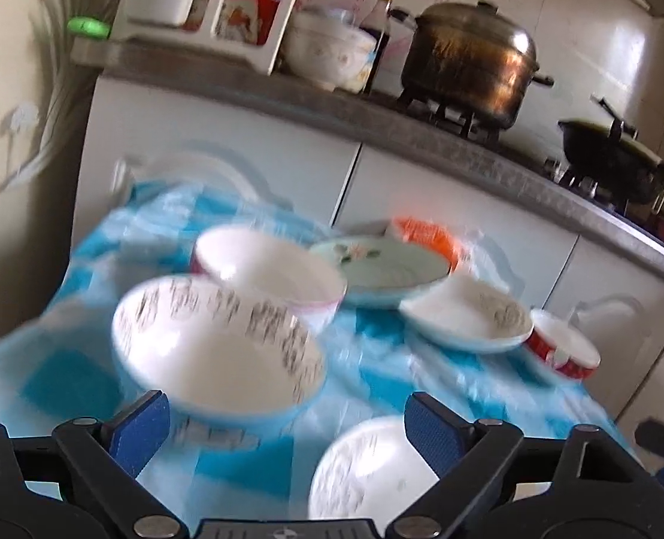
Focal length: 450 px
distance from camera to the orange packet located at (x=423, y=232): 587mm.
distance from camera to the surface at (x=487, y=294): 540mm.
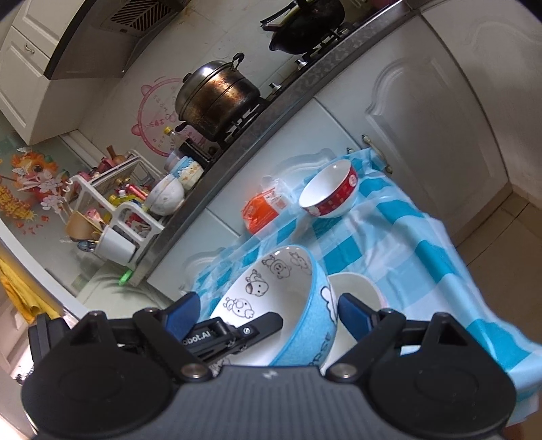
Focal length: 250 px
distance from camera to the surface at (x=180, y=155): 800mm.
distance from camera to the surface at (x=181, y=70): 838mm.
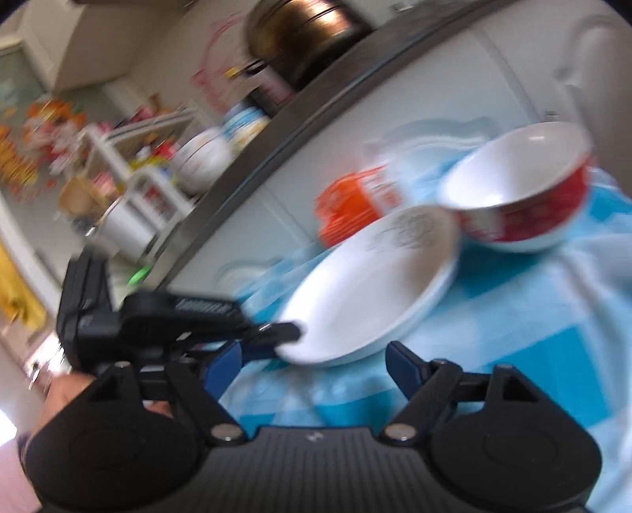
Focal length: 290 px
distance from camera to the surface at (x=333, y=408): 166mm.
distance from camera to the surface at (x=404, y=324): 160mm.
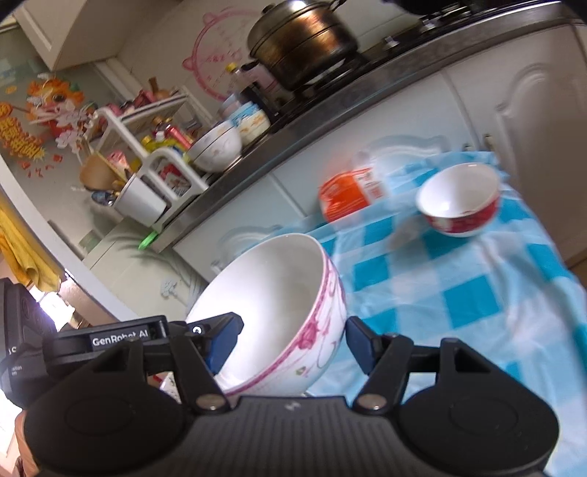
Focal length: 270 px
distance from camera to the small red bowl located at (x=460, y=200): 281mm.
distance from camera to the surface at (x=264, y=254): 191mm.
